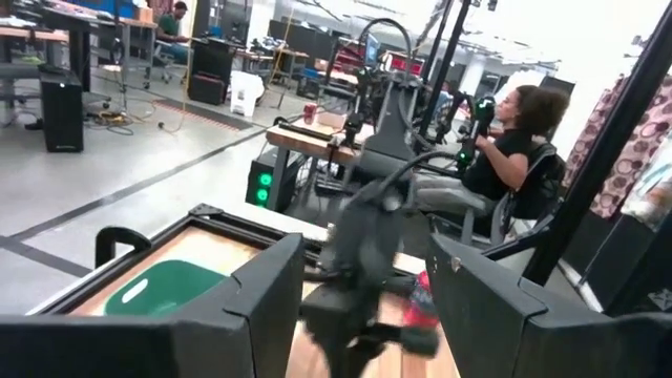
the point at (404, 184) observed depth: 35 centimeters
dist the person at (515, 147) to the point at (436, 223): 66 centimeters
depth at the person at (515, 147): 195 centimeters
